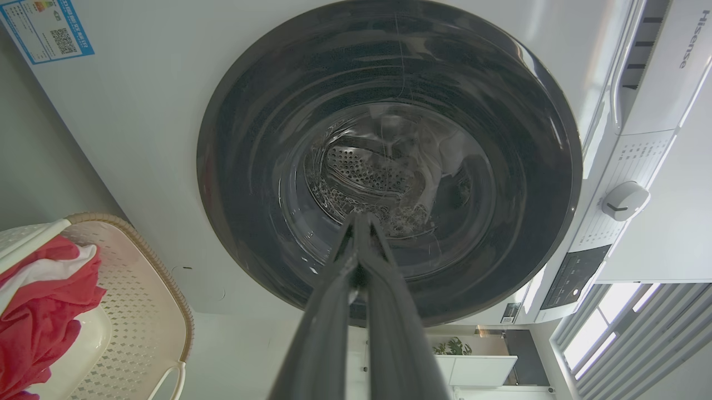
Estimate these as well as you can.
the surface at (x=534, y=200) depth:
0.319 metres
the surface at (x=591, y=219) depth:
0.387 metres
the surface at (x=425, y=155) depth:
0.363 metres
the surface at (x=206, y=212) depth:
0.384 metres
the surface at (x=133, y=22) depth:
0.285 metres
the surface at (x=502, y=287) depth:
0.405 metres
